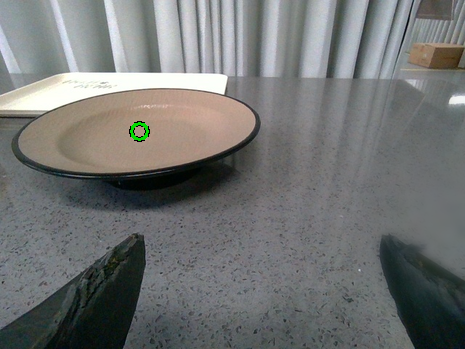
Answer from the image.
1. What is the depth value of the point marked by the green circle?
approx. 0.332 m
